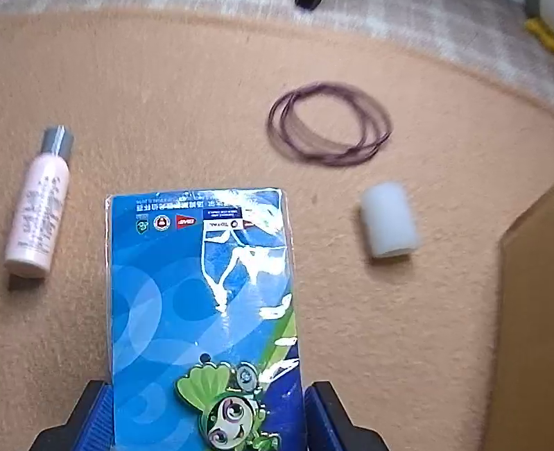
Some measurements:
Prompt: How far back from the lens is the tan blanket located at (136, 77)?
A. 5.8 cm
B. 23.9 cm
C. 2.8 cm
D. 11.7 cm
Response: B

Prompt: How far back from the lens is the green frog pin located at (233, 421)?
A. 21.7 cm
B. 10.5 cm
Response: B

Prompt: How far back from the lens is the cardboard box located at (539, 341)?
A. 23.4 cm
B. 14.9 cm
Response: B

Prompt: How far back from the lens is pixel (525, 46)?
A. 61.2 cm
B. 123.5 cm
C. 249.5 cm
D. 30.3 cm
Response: D

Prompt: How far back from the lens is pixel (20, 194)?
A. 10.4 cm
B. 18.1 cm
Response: B

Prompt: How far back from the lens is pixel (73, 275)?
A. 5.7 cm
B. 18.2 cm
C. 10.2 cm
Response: B

